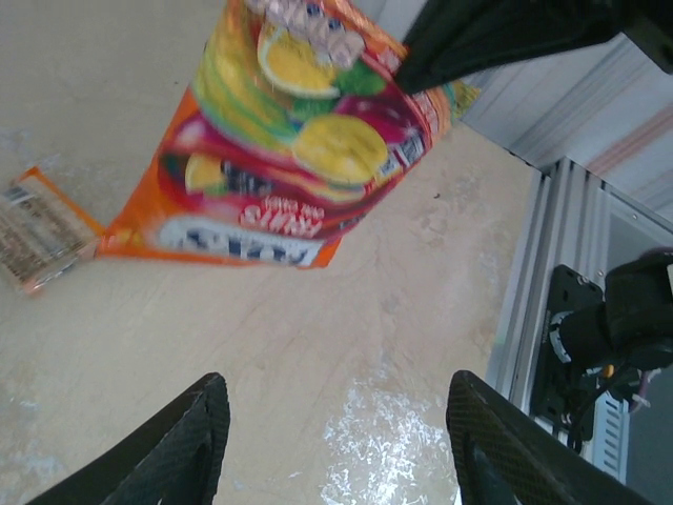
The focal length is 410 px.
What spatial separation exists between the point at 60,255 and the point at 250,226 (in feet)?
0.724

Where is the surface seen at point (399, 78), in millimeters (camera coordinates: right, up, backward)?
(25, 64, -153)

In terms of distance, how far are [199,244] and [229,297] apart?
0.181 m

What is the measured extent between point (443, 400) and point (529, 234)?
274 millimetres

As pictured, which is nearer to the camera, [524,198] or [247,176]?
[247,176]

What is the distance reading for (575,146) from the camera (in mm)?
618

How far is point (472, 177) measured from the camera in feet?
1.791

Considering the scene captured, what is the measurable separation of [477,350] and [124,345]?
13.29 inches

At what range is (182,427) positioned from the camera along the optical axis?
2.92 inches

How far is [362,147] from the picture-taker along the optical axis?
0.180 m

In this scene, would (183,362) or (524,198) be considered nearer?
(183,362)

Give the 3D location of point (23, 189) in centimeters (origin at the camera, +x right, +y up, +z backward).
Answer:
(-25.4, 4.9, -33.3)

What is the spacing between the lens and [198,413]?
8.1 cm

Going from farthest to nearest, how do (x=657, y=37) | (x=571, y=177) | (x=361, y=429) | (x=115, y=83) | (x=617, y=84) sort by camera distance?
(x=571, y=177) > (x=617, y=84) > (x=115, y=83) > (x=361, y=429) > (x=657, y=37)

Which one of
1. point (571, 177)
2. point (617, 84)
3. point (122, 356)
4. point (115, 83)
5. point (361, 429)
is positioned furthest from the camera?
point (571, 177)

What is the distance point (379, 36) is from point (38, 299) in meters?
0.327

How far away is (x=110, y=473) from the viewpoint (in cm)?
5.8

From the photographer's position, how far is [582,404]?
425mm

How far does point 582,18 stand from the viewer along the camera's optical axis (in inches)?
5.53

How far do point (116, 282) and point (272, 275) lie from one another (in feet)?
0.443

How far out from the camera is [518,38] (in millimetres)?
146

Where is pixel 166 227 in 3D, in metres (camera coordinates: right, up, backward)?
(-0.075, 0.010, -0.185)

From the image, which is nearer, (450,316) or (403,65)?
(403,65)
